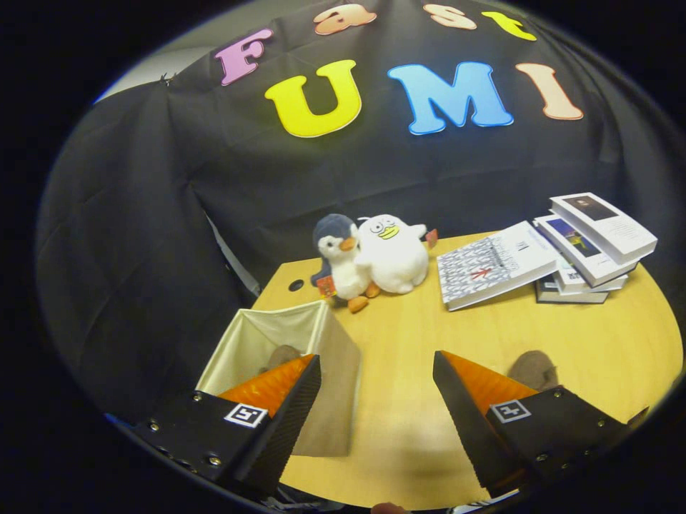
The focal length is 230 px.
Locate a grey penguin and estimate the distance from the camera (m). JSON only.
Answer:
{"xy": [339, 260], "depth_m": 0.474}

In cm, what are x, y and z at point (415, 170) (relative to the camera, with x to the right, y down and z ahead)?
(20.3, -29.3, 60.4)

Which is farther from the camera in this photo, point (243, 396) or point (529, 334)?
point (529, 334)

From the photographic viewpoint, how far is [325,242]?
45.2 cm

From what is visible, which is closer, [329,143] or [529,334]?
[529,334]

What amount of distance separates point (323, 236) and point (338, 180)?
0.310 m

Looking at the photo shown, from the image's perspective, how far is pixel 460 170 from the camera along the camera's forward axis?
0.566 meters

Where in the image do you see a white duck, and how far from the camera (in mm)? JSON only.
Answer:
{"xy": [392, 254], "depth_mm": 456}

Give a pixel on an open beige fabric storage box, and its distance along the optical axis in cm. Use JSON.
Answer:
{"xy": [334, 385], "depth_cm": 26.9}

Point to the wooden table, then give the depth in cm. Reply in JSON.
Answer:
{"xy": [405, 322], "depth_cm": 42.9}

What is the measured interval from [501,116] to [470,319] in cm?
64.1

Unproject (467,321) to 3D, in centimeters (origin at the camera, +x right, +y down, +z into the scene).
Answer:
(22.9, 14.0, 36.8)

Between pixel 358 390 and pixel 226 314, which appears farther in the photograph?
pixel 226 314

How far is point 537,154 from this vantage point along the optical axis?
43.6 cm

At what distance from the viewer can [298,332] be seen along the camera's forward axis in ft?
1.216

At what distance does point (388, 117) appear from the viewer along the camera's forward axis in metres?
0.521

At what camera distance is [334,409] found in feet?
0.817

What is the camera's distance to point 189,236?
70.8 centimetres

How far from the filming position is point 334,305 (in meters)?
0.547

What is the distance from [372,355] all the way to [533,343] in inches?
11.63

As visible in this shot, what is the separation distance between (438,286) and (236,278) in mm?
801
